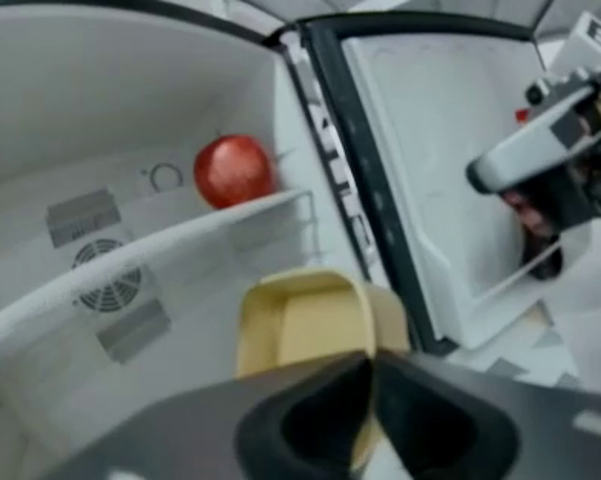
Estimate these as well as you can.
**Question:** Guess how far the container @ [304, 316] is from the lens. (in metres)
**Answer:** 0.174

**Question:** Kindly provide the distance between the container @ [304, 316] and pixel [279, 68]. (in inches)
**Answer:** 9.8

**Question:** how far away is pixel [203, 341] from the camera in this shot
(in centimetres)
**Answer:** 31.7

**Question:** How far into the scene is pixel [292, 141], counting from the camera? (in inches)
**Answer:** 9.5

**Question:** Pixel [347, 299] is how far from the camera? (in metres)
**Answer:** 0.153

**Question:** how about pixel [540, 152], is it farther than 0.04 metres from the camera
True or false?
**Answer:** true

